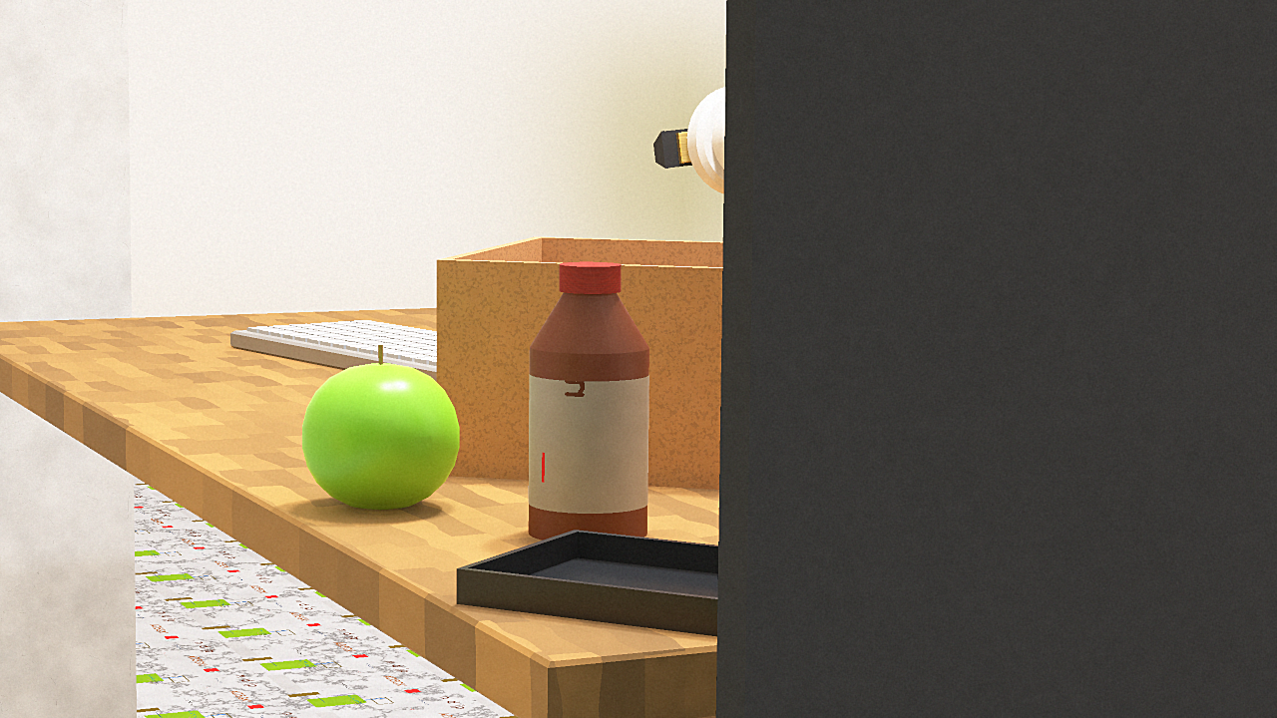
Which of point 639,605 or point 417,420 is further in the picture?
point 417,420

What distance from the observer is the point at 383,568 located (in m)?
1.140

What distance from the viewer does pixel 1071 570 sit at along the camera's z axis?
839 mm

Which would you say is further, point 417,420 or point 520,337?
point 520,337

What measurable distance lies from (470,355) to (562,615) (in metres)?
0.365

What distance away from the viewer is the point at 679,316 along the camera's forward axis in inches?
53.40

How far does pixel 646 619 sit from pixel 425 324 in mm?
1200

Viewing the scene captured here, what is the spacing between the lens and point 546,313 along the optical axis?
1374 mm

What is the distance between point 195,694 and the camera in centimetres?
332.9

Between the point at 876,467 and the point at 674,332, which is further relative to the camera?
the point at 674,332

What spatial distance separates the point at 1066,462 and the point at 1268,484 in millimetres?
85

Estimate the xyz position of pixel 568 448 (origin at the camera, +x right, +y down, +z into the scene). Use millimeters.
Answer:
(-33, 42, 1198)

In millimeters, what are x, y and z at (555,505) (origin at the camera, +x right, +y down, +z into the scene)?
(-40, 70, 1204)

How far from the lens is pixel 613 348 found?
3.921 ft

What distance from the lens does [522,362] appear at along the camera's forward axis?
4.527ft

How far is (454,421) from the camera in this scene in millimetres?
1282

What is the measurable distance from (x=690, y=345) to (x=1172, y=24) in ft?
1.821

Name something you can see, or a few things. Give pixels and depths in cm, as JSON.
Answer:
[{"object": "tray", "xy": [603, 567], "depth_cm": 113.1}]
